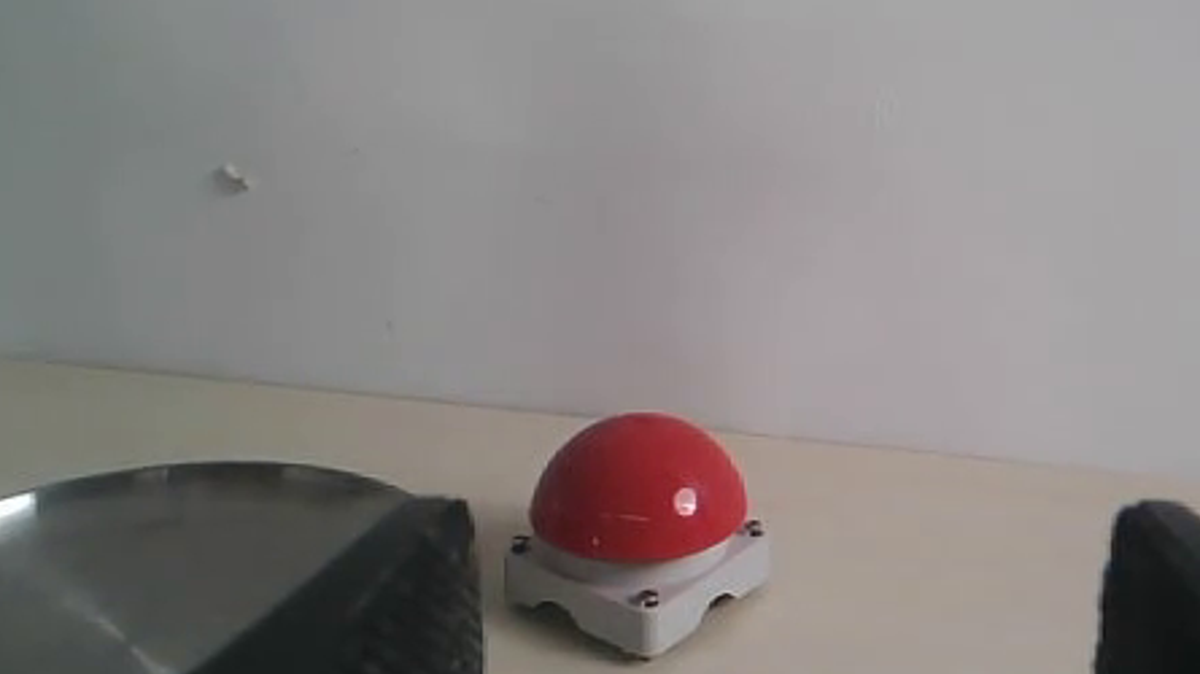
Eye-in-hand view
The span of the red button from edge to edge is 8.4 centimeters.
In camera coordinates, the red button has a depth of 52.7 centimeters.
